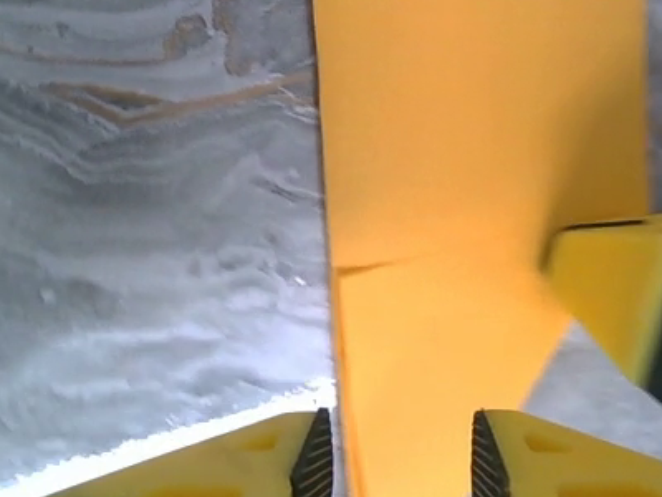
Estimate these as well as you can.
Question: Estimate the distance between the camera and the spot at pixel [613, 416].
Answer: 18.8 cm

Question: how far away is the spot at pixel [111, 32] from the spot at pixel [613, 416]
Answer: 16.7 cm

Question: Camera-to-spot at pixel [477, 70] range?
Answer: 15.1 cm

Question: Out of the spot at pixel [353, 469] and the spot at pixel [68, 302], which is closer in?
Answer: The spot at pixel [68, 302]

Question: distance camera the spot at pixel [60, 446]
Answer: 13.6 cm

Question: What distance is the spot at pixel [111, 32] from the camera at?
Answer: 12.4 cm

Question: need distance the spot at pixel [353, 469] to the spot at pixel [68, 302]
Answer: 7.6 cm

